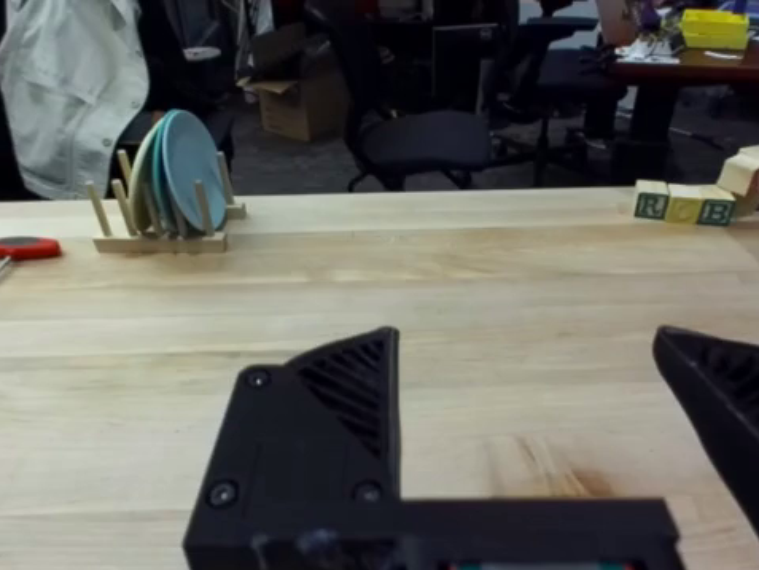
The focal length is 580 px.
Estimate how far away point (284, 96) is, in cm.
300.8
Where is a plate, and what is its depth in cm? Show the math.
Pixel: (188, 144)
Edge pixels: (182, 111), (201, 229)
Size in the image = sqrt((201 - 182)^2 + (229 - 111)^2) = 120 px
True size ≈ 11.4 cm
Distance from the camera = focal length * true size / size in the image = 580 * 11.4 / 120 = 55.1 cm
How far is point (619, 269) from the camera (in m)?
0.54
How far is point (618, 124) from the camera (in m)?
2.45
